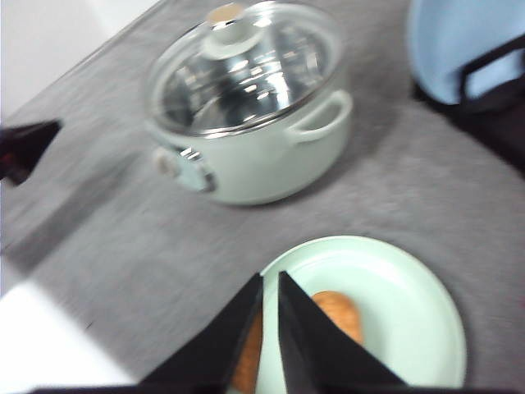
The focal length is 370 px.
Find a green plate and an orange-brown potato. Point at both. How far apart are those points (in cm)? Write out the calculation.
Green plate: pixel (413, 328), depth: about 33.7 cm
Orange-brown potato: pixel (340, 308), depth: about 31.9 cm
Difference in the image plane: about 7.3 cm
Depth difference = 33.7 - 31.9 = 1.8 cm
Total distance = sqrt(difference in the image plane^2 + depth difference^2) = sqrt(7.3^2 + 1.8^2) = 7.5 cm
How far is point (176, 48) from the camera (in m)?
0.492
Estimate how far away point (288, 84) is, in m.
0.524
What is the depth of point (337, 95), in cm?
39.0
